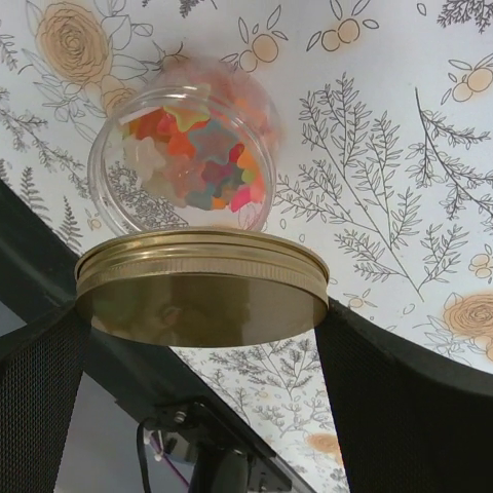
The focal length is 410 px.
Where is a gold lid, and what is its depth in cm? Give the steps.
Location: (189, 287)
Edge pixels: (77, 287), (326, 287)
Apparent size = 326 - 77 = 249 px
Actual size ≈ 7.1 cm
Distance from the camera = focal length × actual size / apparent size = 410 × 7.1 / 249 = 11.7 cm
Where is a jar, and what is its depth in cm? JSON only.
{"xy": [182, 154], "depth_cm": 18.5}
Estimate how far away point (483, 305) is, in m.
0.250
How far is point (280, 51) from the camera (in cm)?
18.5
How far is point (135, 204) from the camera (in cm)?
26.4
